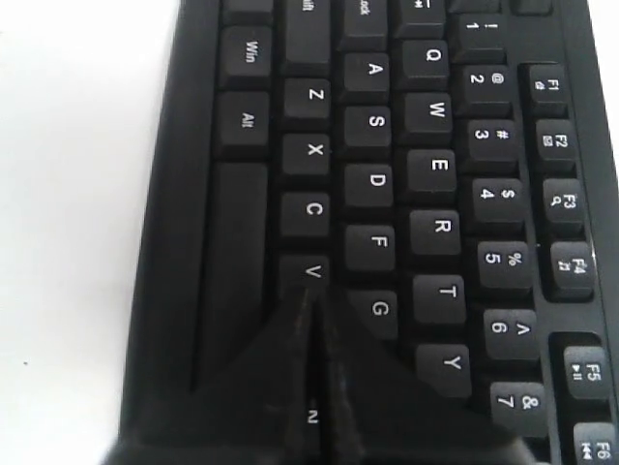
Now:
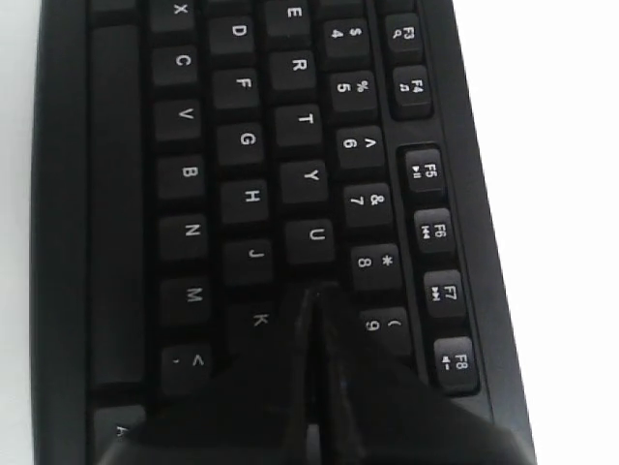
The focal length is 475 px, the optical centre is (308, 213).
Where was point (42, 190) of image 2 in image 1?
[145, 342]
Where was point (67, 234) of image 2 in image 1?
[169, 401]
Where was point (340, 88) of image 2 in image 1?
[488, 259]
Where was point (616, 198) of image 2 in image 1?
out of view
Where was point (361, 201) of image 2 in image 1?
[510, 403]
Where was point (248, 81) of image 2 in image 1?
[382, 240]
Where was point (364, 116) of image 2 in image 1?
[513, 294]
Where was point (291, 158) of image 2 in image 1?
[428, 336]
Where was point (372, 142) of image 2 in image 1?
[524, 329]
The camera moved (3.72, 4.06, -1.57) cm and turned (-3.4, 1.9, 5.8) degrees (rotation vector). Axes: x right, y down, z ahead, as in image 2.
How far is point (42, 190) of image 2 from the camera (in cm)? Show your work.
In image 1: (145, 342)
Lens distortion: small
Corrected for the turn = (145, 342) rotated by (3.4, -1.9, -5.8) degrees = (142, 330)
Disparity in y = 330 - 190 = 140 px
Pixels from centre = 330 - 213 = 117 px
Depth = (focal length * move down - pixels from centre * move ahead) / disparity = (475 * 4.06 - 117 * (-1.57)) / 140 = (1928.5 - (-183.69)) / 140 = 2112.19 / 140 = 15.1 cm
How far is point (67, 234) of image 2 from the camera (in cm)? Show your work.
In image 1: (169, 401)
Lens distortion: small
Corrected for the turn = (169, 401) rotated by (3.4, -1.9, -5.8) degrees = (173, 384)
Disparity in y = 384 - 234 = 150 px
Pixels from centre = 384 - 213 = 171 px
Depth = (focal length * move down - pixels from centre * move ahead) / disparity = (475 * 4.06 - 171 * (-1.57)) / 150 = (1928.5 - (-268.47)) / 150 = 2196.97 / 150 = 14.6 cm
